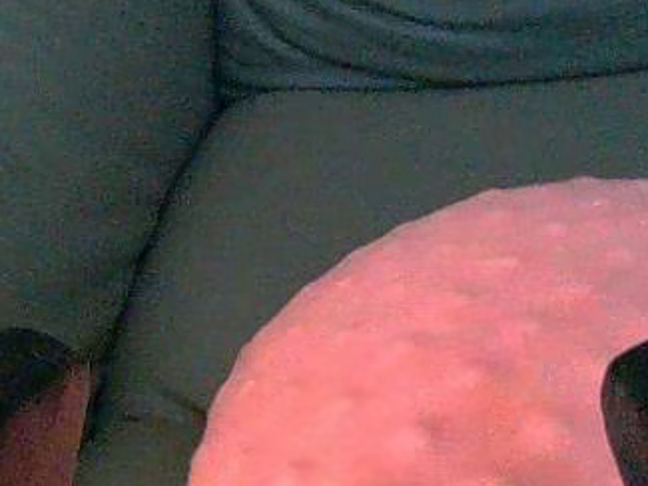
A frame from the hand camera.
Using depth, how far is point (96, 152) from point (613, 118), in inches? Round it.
Somewhere around 10 inches.

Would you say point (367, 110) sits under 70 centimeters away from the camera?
Yes.

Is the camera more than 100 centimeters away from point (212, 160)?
No.

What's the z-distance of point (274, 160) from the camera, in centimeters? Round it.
Estimated at 44 centimeters.

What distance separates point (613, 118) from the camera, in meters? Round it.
It's 0.42 meters away.

